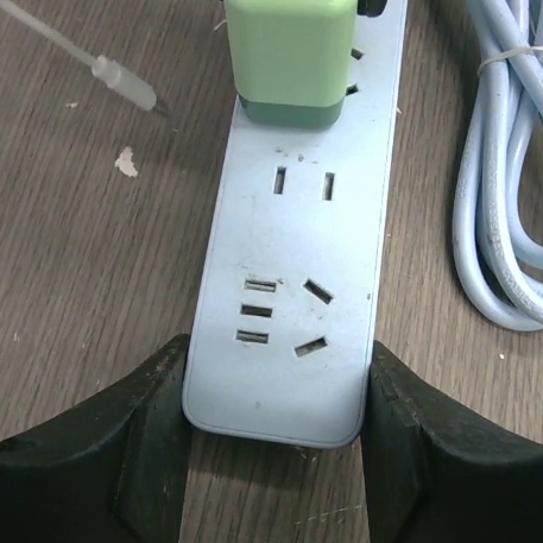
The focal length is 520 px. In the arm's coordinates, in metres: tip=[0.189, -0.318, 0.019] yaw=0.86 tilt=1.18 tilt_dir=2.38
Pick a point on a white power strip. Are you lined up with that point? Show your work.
White power strip: at (281, 351)
Spot straight below the gripper: (274, 350)
Error right in the picture ≈ -0.001 m
Error up in the picture ≈ -0.005 m
Picture right, in the arm's axes = (cos(yaw), sin(yaw)) = (cos(0.86), sin(0.86)) = (0.652, 0.758)
Picture up, in the arm's axes = (-sin(yaw), cos(yaw)) = (-0.758, 0.652)
Move = error right × picture right + error up × picture up = -0.001 × (0.652, 0.758) + (-0.005) × (-0.758, 0.652) = (0.003, -0.004) m
New position = tip + move = (0.189, -0.318) + (0.003, -0.004) = (0.192, -0.322) m
Length of the move = √(0.003² + (-0.004)²) = 0.005 m
Lined up (within 0.02 m)? 0.005 < 0.02, so yes
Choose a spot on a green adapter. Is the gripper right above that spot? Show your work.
Green adapter: at (291, 35)
Spot straight below the gripper: (274, 350)
Error right in the picture ≈ -0.002 m
Error up in the picture ≈ 0.052 m
Picture right, in the arm's axes = (cos(yaw), sin(yaw)) = (cos(0.86), sin(0.86)) = (0.652, 0.758)
Picture up, in the arm's axes = (-sin(yaw), cos(yaw)) = (-0.758, 0.652)
Move = error right × picture right + error up × picture up = -0.002 × (0.652, 0.758) + 0.052 × (-0.758, 0.652) = (-0.041, 0.032) m
New position = tip + move = (0.189, -0.318) + (-0.041, 0.032) = (0.148, -0.286) m
Length of the move = √((-0.041)² + 0.032²) = 0.052 m
Lined up (within 0.02 m)? 0.052 ≥ 0.02, so no
